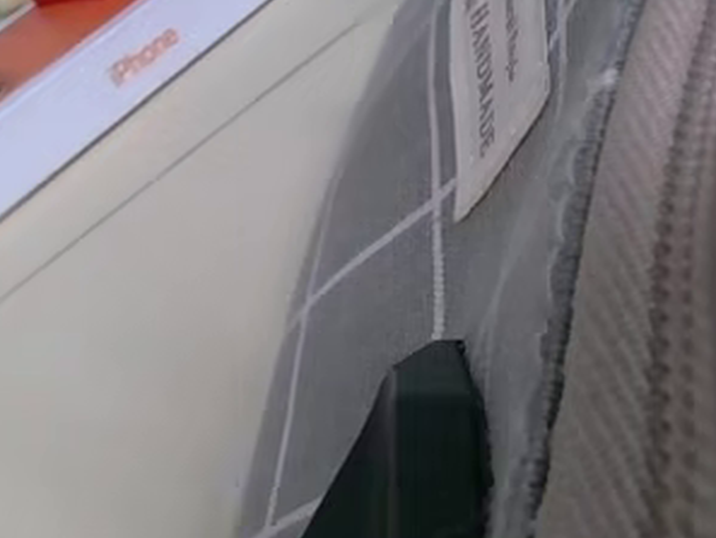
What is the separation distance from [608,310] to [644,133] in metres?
0.015

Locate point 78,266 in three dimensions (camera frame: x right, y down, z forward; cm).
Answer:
(-8.0, -0.1, 27.8)

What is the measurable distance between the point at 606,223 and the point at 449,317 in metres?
0.047

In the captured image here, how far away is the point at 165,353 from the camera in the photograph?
22.2 centimetres

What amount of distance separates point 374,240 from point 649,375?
8.6cm

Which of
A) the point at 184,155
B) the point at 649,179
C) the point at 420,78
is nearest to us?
the point at 649,179

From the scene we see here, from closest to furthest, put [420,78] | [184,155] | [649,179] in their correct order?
[649,179], [420,78], [184,155]

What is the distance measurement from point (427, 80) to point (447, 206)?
31mm

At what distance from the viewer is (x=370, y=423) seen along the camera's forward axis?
0.251 feet

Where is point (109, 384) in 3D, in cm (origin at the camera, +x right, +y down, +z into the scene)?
(-5.7, 2.7, 22.1)

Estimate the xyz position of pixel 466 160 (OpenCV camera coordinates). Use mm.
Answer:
(14, -14, 127)

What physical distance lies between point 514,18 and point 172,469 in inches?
4.30

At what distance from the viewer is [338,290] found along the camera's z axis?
150 millimetres

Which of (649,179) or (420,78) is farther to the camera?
(420,78)

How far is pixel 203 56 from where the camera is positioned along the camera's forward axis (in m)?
0.361

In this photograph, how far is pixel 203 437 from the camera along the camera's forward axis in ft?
0.626

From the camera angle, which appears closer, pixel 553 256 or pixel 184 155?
pixel 553 256

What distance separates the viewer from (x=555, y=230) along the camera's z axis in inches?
2.92

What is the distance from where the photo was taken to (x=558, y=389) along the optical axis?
2.52 inches

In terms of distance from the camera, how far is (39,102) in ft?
1.087

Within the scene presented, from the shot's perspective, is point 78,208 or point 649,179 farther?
point 78,208

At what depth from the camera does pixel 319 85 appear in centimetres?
30.1

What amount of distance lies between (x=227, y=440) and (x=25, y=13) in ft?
0.920
